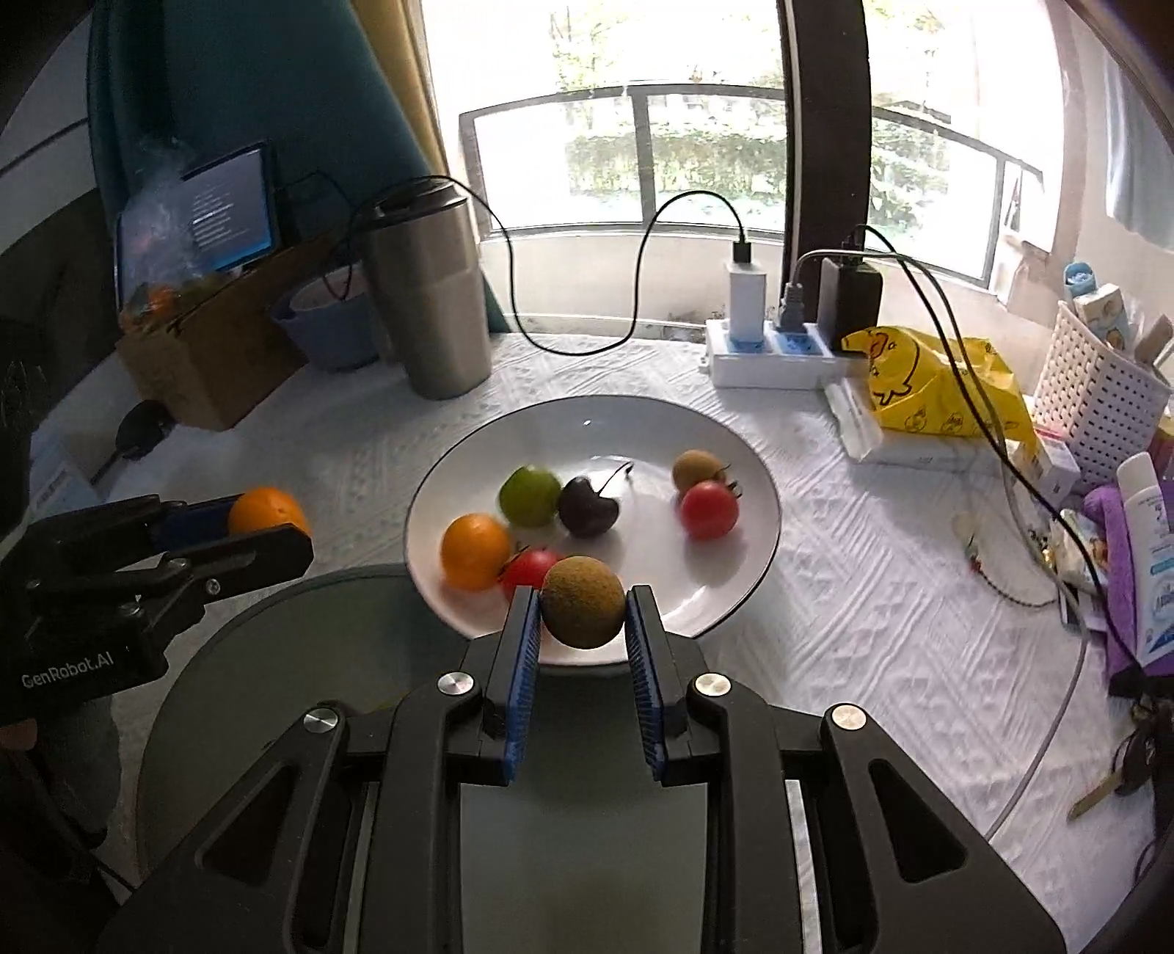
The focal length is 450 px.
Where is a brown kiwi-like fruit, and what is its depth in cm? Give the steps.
Location: (580, 591)
Edges: (582, 556), (582, 649)
Span in the image = 649 - 556 = 93 px
True span ≈ 2.4 cm
Distance from the camera = focal length * true span / span in the image = 450 * 2.4 / 93 = 11.6 cm
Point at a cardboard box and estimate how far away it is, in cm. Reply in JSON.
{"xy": [221, 359], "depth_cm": 33.4}
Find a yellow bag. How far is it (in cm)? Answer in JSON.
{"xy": [910, 379], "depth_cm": 21.3}
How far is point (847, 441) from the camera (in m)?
0.240
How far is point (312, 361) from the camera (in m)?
0.404
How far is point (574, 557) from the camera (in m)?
0.120
